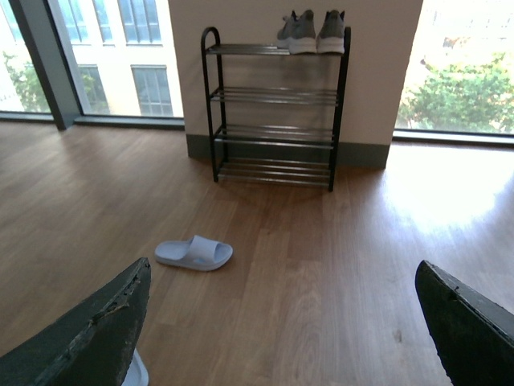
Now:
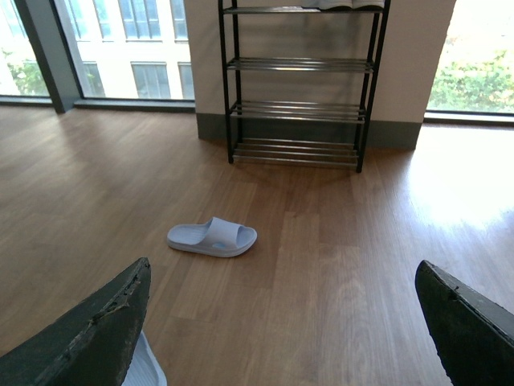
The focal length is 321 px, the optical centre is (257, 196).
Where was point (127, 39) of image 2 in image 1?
[127, 43]
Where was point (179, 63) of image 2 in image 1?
hidden
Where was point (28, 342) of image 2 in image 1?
on the gripper
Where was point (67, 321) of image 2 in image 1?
on the gripper
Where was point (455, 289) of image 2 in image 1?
on the gripper
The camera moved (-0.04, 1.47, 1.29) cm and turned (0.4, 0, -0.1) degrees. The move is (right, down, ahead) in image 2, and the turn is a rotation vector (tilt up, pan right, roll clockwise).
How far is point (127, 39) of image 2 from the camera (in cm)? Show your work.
In image 1: (127, 43)
Lens distortion: small
With the camera's turn undone = (127, 43) rotated by (-0.4, 0, 0.1) degrees = (128, 46)
Shift in y = 46 - 39 = 7 px, too small to triangulate
Depth: about 169.5 cm
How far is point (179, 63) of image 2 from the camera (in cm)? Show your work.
In image 1: hidden, so can't triangulate
Depth: about 172.2 cm
